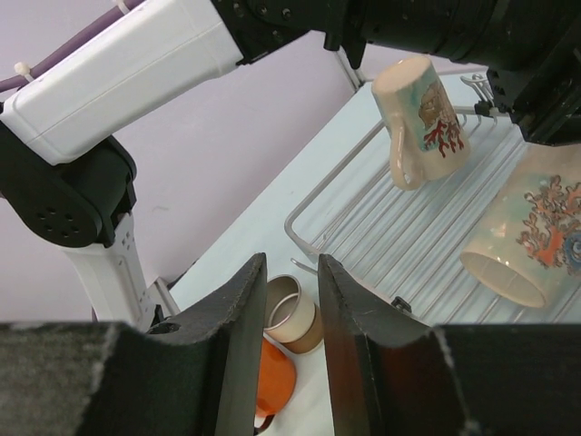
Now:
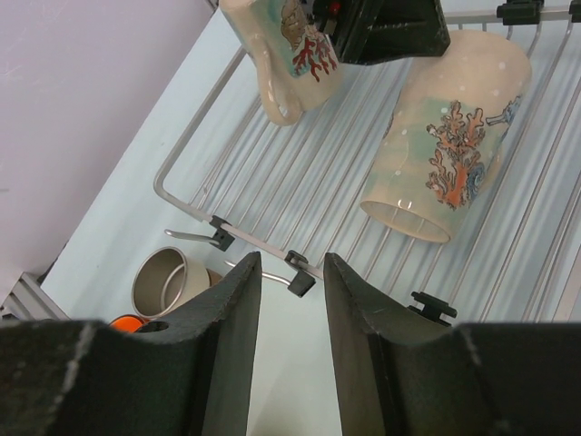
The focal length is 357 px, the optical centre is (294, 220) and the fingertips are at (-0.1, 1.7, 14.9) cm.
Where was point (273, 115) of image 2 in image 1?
[398, 180]
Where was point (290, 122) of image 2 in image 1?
[412, 187]
